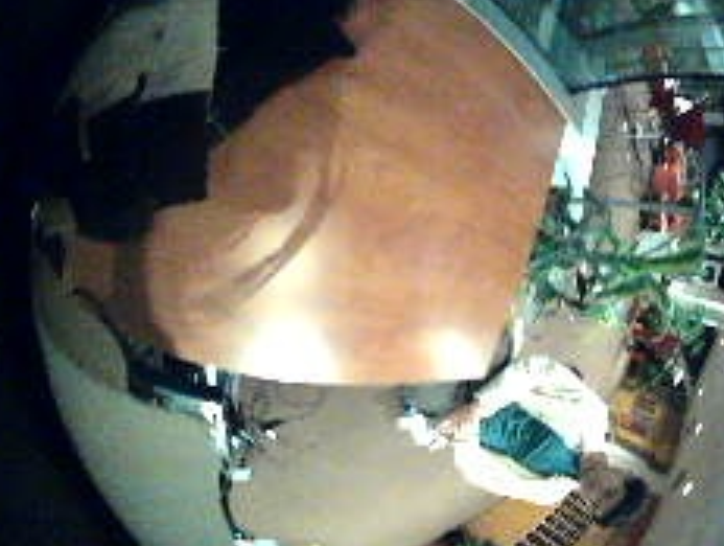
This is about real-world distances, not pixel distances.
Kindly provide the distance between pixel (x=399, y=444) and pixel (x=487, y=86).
194.2 cm
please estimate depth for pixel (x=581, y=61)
54.4 cm
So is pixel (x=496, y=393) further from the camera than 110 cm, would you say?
no
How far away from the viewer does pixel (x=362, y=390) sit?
129.0 cm
